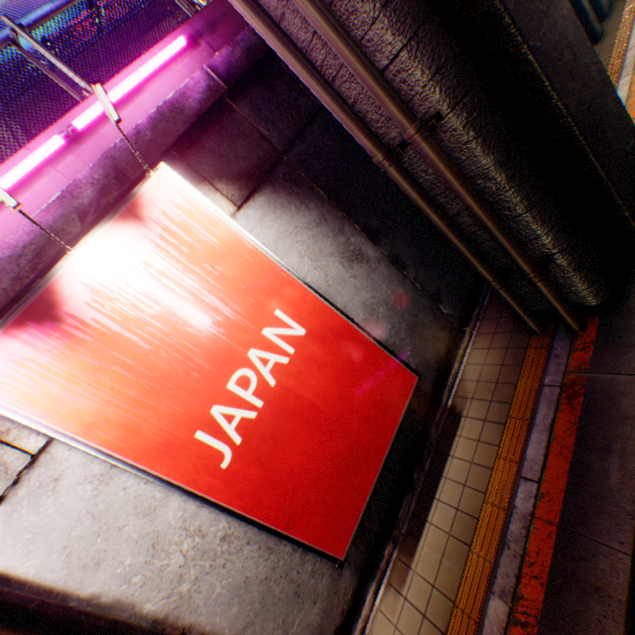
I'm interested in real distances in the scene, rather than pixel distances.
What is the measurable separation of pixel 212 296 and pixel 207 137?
239 centimetres

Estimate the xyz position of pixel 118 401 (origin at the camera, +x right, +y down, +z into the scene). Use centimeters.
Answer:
(-188, 79, 301)

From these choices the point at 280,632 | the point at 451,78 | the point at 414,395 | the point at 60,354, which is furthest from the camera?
the point at 414,395

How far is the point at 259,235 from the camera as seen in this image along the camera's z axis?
4570 mm

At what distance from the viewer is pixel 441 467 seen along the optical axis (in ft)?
16.9

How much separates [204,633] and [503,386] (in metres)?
5.26

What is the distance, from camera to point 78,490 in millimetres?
3320

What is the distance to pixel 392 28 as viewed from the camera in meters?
3.13

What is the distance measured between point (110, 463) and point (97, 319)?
5.46 ft

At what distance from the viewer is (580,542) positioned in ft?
11.2

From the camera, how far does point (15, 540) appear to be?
305 cm

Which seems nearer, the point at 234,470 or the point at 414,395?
the point at 234,470

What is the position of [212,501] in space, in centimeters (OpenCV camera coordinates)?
(-110, 193, 332)

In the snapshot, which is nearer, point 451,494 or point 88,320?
point 88,320

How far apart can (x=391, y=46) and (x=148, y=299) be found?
357cm

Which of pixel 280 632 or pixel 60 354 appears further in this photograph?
pixel 280 632

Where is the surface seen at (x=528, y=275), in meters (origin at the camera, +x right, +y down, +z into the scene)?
(2.86, -0.57, 4.31)

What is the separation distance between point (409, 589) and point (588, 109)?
21.9 ft

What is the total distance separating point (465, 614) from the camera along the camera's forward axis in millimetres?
3771

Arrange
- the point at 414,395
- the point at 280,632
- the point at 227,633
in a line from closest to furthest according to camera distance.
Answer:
1. the point at 227,633
2. the point at 280,632
3. the point at 414,395

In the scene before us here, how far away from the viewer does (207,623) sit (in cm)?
375

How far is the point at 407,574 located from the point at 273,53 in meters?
8.10

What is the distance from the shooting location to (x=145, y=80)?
4371 millimetres
